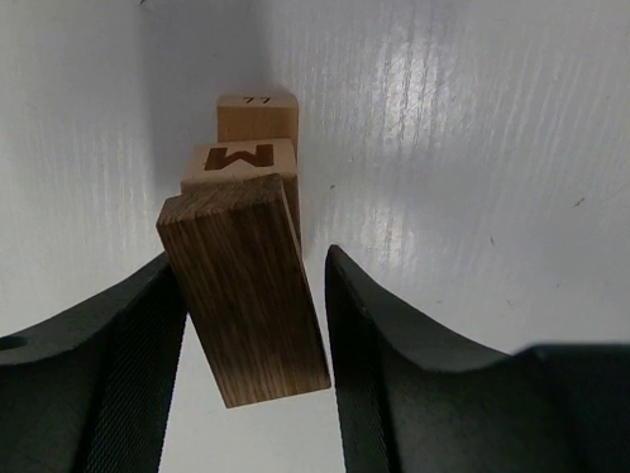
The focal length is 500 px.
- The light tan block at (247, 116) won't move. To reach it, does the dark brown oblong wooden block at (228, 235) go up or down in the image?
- up
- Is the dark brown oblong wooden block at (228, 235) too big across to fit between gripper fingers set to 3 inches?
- nope
